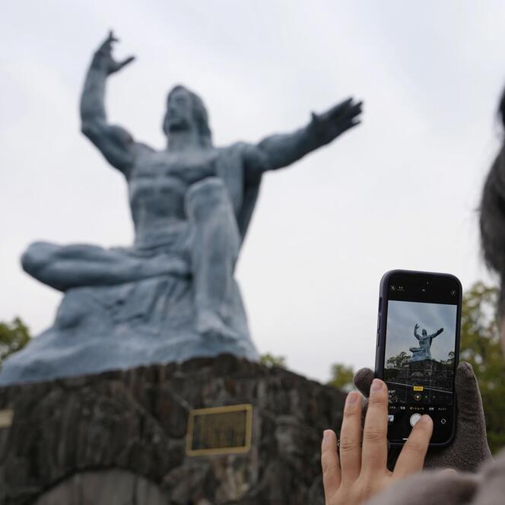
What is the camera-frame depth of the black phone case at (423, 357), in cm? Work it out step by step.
Edges: (411, 270), (401, 446)
Real size parallel to the image plane ~ 22.3 cm
Size in pixels = sqrt((411 - 401)**2 + (446 - 270)**2) = 176 px
Focal length ~ 720 px
Depth = focal length * real size / size in pixels = 720 * 22.3 / 176 = 91.2 cm
